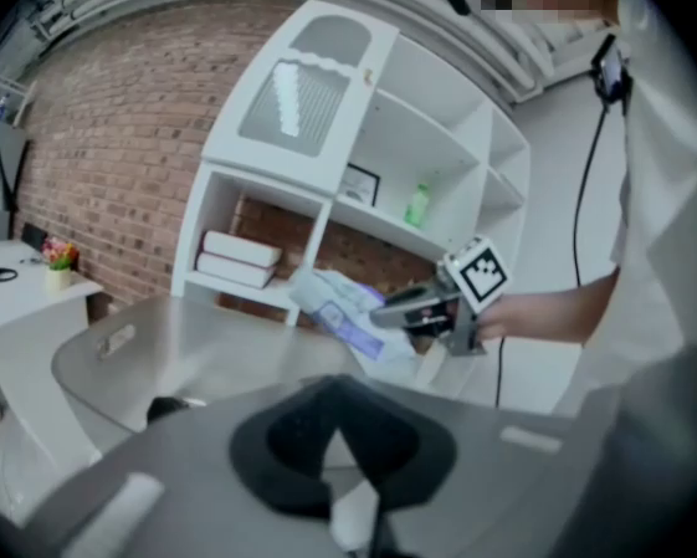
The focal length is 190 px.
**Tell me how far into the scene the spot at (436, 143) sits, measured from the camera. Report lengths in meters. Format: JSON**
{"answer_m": 0.483}

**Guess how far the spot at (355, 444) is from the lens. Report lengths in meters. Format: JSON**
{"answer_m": 0.080}

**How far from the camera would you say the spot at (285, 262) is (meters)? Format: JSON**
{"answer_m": 0.672}

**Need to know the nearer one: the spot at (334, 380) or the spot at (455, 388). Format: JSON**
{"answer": "spot at (334, 380)"}

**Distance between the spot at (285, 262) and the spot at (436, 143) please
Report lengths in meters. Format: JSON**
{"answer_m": 0.652}

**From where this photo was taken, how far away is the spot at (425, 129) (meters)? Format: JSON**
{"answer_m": 0.444}

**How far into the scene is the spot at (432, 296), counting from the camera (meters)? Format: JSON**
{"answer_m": 0.235}

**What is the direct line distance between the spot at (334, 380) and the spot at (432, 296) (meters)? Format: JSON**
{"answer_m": 0.184}

